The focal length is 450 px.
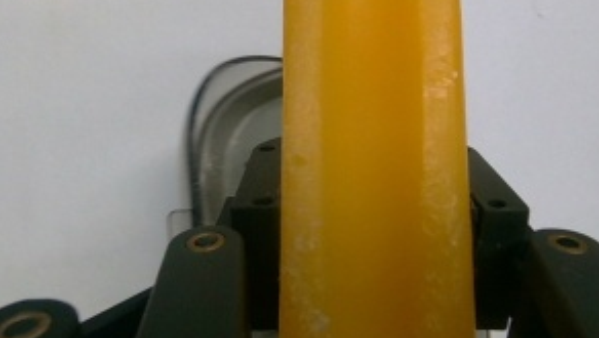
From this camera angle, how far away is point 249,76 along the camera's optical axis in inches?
5.98

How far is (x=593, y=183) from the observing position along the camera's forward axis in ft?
0.667

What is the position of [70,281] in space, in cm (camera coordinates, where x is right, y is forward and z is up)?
(-8.4, 16.8, -4.2)

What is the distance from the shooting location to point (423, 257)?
71 millimetres

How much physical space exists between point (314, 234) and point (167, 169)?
125 millimetres

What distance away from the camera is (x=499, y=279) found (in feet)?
0.263

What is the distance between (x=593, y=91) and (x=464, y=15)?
0.078 meters

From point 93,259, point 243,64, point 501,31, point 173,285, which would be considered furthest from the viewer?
point 501,31

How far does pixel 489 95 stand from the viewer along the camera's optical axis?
21.1 centimetres

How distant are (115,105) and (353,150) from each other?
14.4 centimetres

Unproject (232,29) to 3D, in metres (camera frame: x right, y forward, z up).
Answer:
(-0.030, 0.206, 0.063)

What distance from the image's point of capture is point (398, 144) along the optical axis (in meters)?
0.075

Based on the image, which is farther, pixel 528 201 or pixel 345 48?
pixel 528 201

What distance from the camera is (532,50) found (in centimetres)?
22.1

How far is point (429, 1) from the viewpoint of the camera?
8.0cm

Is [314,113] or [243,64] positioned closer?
[314,113]

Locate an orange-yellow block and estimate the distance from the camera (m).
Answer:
(374, 62), 0.077 m
